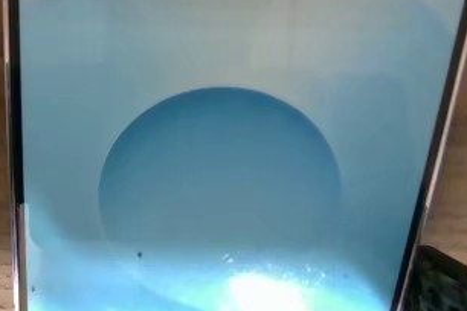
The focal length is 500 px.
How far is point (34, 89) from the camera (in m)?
0.078
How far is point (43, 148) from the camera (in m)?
0.081
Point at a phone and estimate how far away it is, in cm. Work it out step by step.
Position in the image: (238, 37)
Edge pixels: (9, 134), (444, 134)
Apparent span = 444 - 9 = 435 px
Actual span ≈ 7.2 cm
Depth = focal length * actual span / apparent span = 500 * 7.2 / 435 = 8.3 cm
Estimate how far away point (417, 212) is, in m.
0.085
